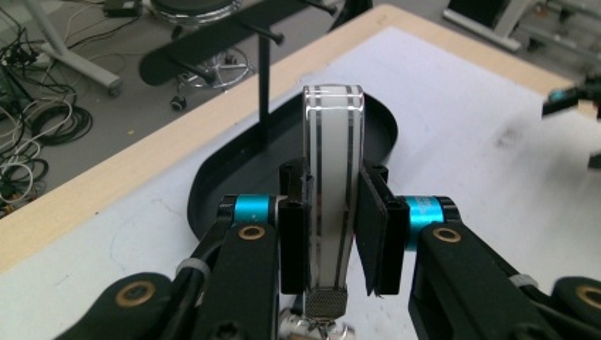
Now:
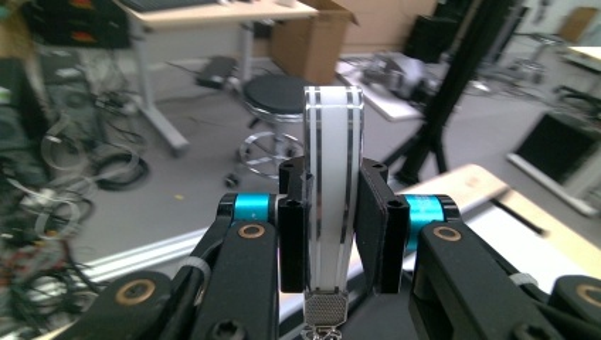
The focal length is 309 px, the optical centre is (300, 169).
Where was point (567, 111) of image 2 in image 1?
out of view
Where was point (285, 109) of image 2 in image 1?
[205, 8]
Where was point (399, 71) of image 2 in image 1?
out of view
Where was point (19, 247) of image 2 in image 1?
out of view
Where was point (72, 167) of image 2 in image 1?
[9, 133]
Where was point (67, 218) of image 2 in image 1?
[26, 180]
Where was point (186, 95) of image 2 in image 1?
[100, 31]
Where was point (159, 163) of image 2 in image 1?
[98, 106]
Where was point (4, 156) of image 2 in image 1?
out of view
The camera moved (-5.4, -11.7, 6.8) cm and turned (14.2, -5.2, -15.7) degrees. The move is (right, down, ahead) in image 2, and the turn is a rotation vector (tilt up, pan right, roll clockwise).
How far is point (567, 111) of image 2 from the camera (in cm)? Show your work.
Match in image 1: out of view, so can't triangulate
Depth by eye ≈ 283.1 cm
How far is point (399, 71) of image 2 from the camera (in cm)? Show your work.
Match in image 1: out of view, so can't triangulate
Depth by eye ≈ 214.2 cm
